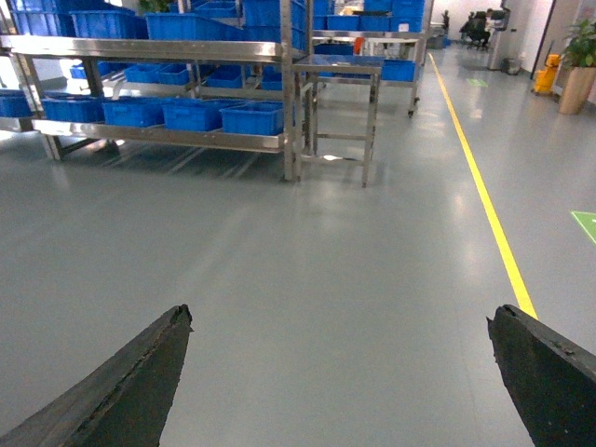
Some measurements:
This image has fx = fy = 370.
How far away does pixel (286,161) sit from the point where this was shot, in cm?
About 255.0 centimeters
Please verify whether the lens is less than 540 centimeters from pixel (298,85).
Yep
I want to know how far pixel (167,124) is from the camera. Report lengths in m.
About 2.527 meters
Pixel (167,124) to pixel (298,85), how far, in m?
About 0.931 meters
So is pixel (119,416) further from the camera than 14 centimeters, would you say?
Nope
